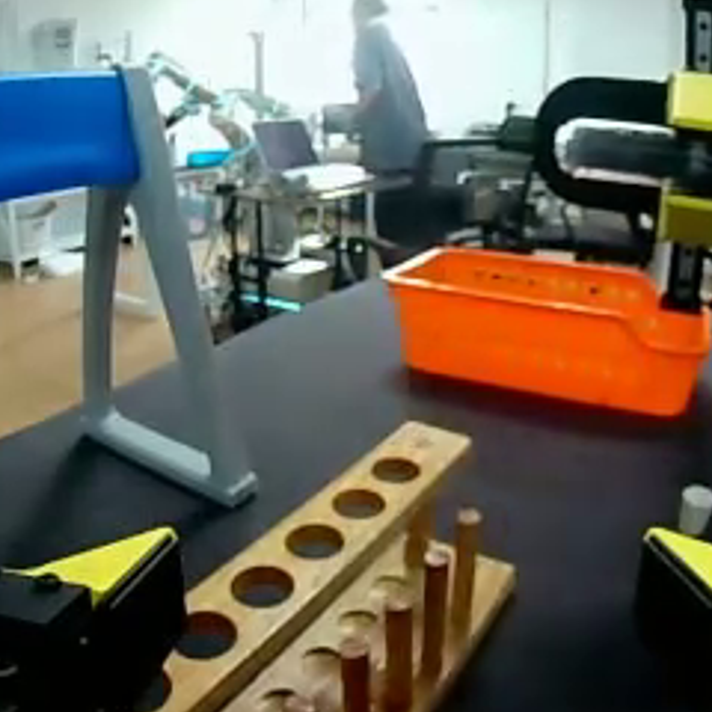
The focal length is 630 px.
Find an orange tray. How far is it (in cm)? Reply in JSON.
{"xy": [505, 321], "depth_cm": 53.2}
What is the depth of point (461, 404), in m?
0.527
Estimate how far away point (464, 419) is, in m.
0.500
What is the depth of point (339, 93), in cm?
608.9
